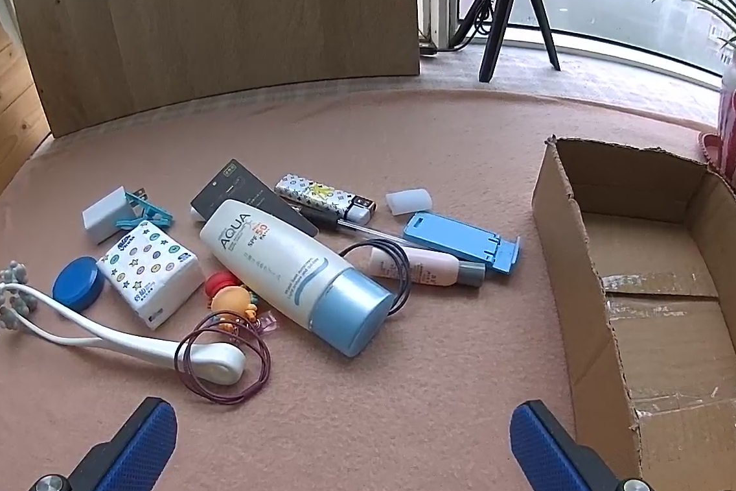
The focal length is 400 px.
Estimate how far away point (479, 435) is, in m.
0.190
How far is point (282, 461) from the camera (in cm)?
19.4
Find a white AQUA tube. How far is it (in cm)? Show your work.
Location: (298, 276)
Opposite edges: (272, 304), (317, 241)
Apparent size = √((317 − 272)² + (304 − 241)²) = 77 px
True size ≈ 4.6 cm
Distance from the camera = focal length × true size ÷ apparent size = 400 × 4.6 ÷ 77 = 23.9 cm
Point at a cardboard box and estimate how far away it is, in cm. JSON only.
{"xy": [661, 238], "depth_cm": 24.4}
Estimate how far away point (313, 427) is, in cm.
20.4
